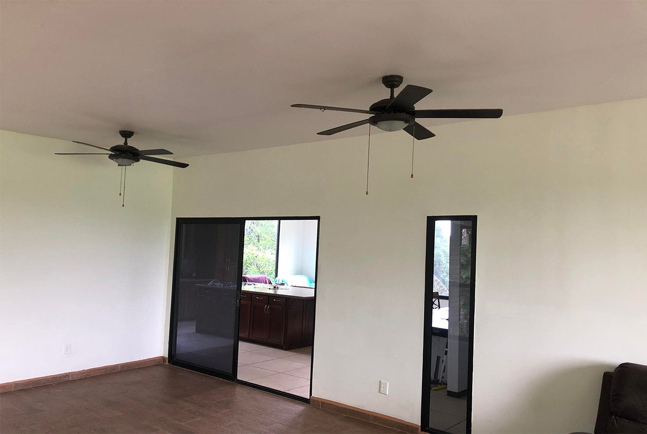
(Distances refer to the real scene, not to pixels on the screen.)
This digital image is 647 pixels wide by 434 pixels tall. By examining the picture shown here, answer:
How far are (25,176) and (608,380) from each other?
586 cm

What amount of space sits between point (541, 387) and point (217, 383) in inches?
145

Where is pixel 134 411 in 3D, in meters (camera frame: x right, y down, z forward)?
(-1.84, 1.88, 4.60)

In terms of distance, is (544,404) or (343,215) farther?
(343,215)

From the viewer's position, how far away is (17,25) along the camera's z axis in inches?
103

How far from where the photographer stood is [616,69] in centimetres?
294

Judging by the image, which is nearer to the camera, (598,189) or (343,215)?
(598,189)

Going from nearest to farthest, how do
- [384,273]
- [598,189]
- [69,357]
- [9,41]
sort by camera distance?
1. [9,41]
2. [598,189]
3. [384,273]
4. [69,357]

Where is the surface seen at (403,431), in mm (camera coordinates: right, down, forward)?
(728, 1940, 4285)

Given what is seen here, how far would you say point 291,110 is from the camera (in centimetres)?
405

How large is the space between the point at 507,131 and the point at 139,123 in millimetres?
3446

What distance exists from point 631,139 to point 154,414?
4710mm

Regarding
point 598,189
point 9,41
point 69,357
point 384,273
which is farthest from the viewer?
point 69,357

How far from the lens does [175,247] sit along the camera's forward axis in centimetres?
663

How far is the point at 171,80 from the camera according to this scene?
11.2 feet

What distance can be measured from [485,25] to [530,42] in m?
0.35

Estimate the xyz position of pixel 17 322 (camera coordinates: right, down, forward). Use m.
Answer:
(-3.34, 1.15, 5.17)

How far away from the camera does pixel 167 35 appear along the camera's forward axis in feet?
8.75

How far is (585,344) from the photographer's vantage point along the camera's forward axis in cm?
352

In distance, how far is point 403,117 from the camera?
2.95 m

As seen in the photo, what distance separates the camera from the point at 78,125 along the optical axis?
15.8ft

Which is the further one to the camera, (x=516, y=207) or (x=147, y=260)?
(x=147, y=260)

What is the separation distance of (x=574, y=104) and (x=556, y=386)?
2.15 m
